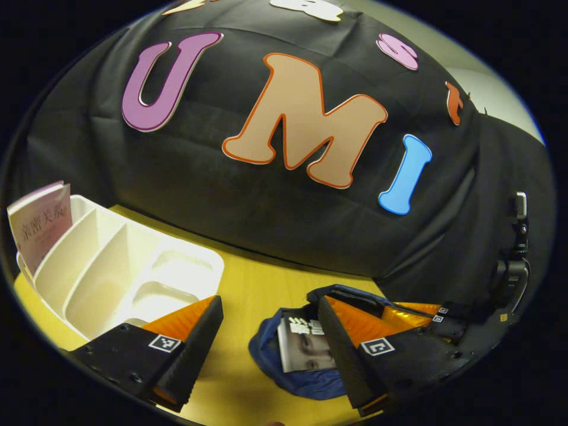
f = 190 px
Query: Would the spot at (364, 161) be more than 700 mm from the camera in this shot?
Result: Nope
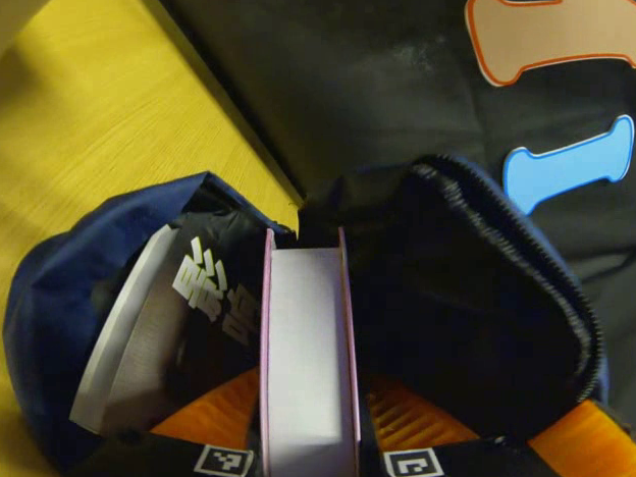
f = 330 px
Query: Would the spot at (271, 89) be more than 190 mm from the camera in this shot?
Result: Yep
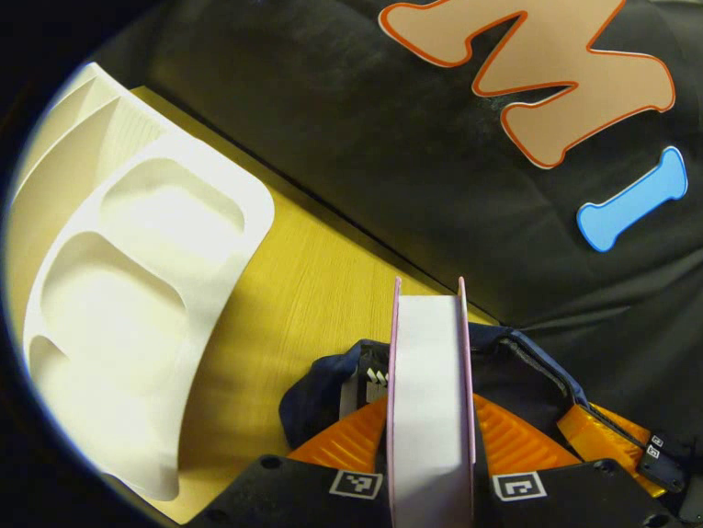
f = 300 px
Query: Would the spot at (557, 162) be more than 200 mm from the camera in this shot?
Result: Yep
